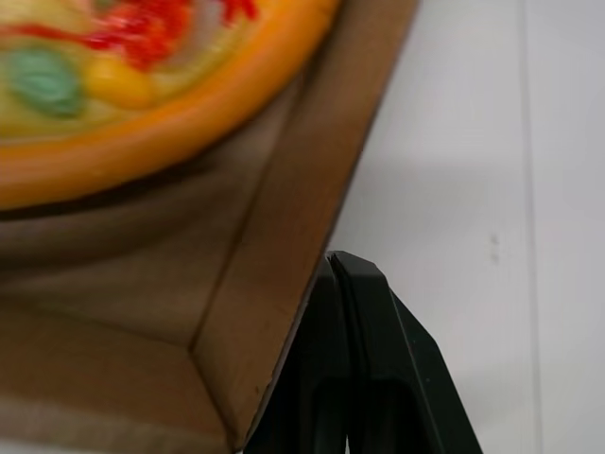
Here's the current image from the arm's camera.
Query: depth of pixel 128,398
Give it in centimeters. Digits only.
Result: 6.5
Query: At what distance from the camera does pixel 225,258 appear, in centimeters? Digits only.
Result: 11.2
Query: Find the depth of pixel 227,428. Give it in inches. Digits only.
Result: 2.4
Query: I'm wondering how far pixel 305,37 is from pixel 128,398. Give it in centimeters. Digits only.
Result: 9.3
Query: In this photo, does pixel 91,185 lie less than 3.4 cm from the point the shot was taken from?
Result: Nope.
